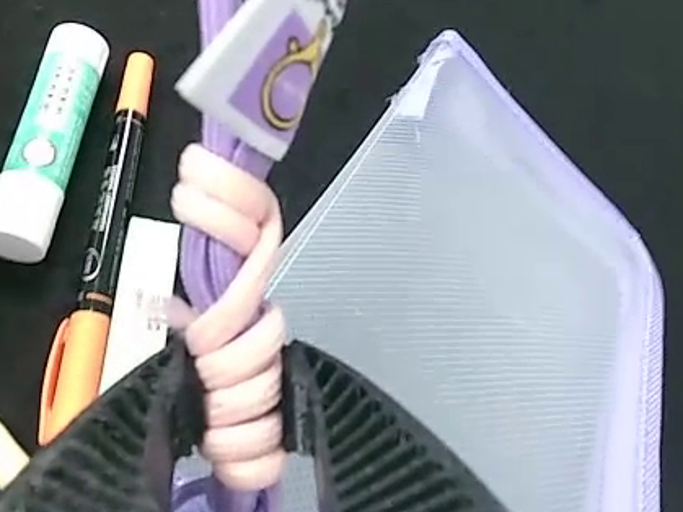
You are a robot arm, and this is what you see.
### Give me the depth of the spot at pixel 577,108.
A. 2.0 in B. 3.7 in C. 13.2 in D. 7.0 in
C

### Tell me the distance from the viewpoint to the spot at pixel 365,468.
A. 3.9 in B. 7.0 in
A

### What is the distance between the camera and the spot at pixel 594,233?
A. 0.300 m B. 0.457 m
A

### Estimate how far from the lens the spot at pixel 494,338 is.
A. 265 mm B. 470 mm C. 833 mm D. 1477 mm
A

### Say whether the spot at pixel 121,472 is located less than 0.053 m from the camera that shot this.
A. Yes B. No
B

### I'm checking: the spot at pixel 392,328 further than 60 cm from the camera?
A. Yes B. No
B

